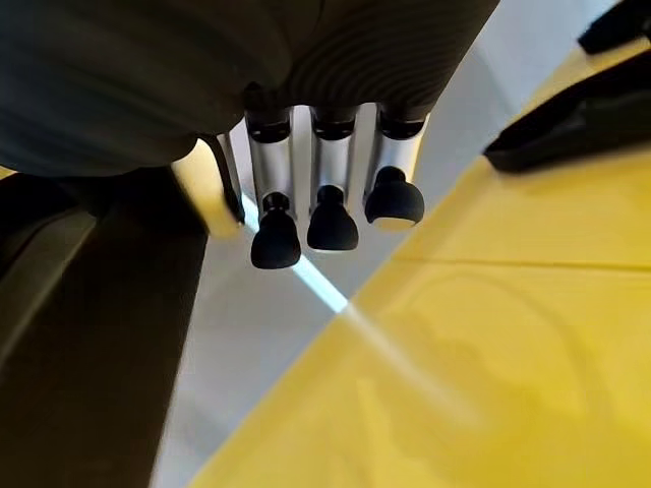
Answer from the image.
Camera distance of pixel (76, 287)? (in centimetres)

7.7 centimetres

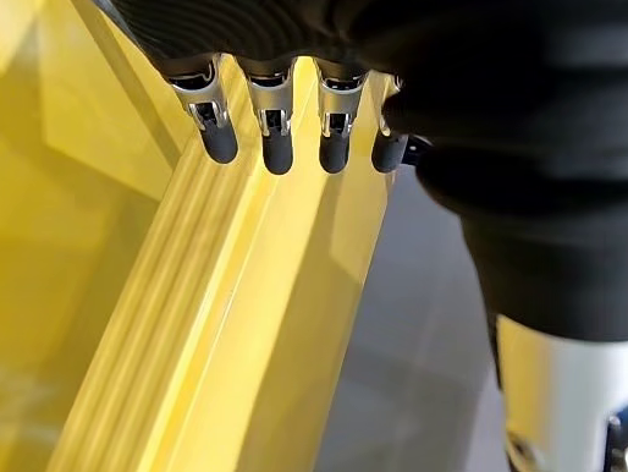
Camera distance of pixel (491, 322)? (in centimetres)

7.1 centimetres

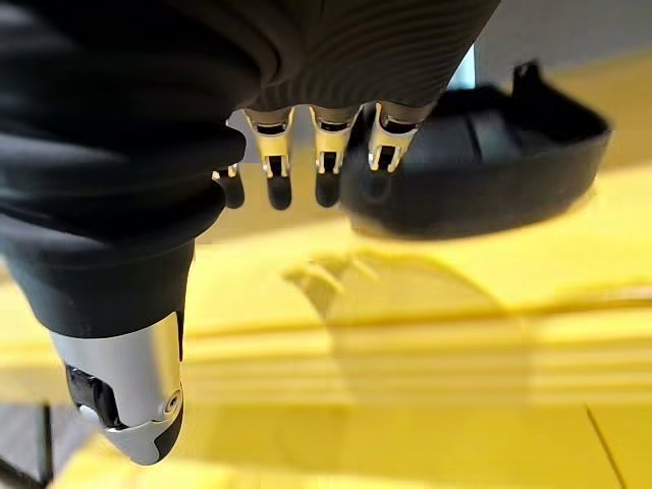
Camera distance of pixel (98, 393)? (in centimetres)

7.3 centimetres

